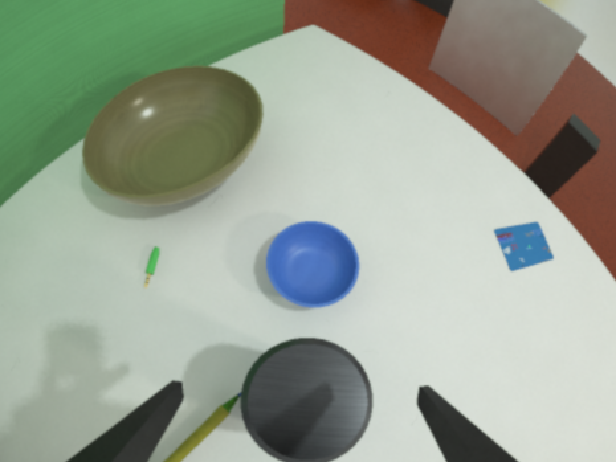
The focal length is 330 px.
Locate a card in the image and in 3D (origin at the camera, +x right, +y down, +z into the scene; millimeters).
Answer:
(523, 245), at (259, 12, 338)

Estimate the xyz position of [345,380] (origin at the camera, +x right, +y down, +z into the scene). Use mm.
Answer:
(18, 72, 147)

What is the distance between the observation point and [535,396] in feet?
0.840

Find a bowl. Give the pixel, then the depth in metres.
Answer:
(313,264), 0.302 metres

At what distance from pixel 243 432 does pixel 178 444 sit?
5.8 cm

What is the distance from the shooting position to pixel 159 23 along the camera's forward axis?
41.0cm

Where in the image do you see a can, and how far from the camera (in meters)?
[306, 401], 0.141 meters

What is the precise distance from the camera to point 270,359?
14.9 cm

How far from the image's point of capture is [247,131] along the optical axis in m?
0.347

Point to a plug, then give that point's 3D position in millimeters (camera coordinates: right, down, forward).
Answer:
(151, 264), at (-146, 29, 284)

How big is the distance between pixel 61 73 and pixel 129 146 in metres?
0.190

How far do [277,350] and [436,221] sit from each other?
25.4 cm

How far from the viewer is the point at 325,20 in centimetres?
188.6

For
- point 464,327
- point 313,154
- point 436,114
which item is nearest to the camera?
point 464,327

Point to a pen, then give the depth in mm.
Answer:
(188, 444), 212 mm

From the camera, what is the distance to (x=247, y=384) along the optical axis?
0.144 m

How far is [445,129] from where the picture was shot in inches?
16.37

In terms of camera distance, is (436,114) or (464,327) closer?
(464,327)

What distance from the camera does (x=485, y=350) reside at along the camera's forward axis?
278 mm

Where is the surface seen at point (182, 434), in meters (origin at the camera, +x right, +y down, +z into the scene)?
(-0.105, 0.168, 0.223)

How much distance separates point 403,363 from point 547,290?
0.690 feet
